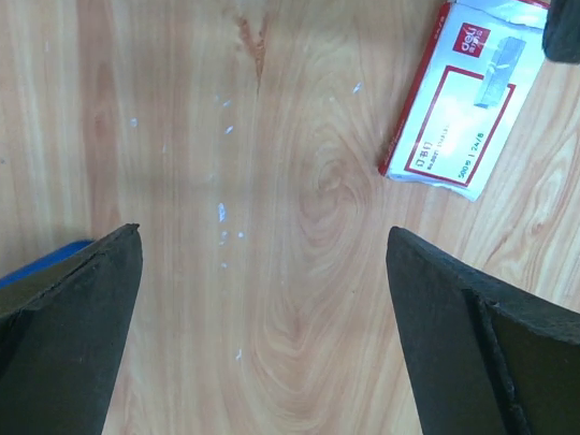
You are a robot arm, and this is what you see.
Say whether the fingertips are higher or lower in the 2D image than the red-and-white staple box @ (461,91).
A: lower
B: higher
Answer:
A: lower
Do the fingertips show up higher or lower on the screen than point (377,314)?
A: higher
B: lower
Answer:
A: higher
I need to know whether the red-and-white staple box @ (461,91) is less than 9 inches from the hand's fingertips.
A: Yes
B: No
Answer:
A: Yes
